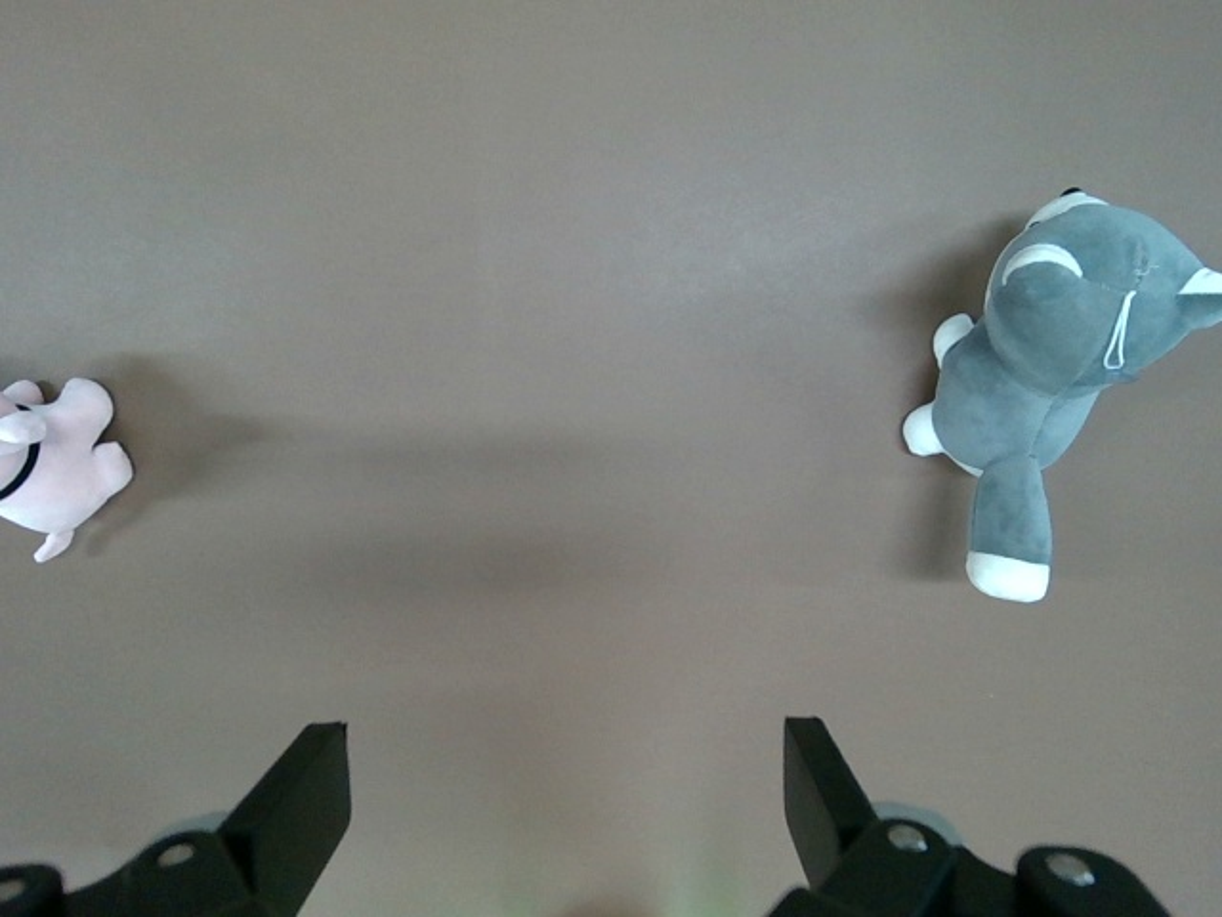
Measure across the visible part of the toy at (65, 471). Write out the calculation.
Real span ≈ 13.6 cm
Edges: (65, 384), (65, 549)
Span in the image = 549 - 384 = 165 px
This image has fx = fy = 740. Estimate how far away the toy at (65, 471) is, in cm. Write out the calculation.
Depth = focal length * real span / span in the image = 740 * 13.6 / 165 = 61.0 cm
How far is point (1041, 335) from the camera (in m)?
0.446
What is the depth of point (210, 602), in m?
0.639
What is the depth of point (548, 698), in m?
0.646
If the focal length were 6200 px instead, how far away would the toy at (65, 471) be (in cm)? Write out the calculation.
Depth = focal length * real span / span in the image = 6200 * 13.6 / 165 = 511.0 cm
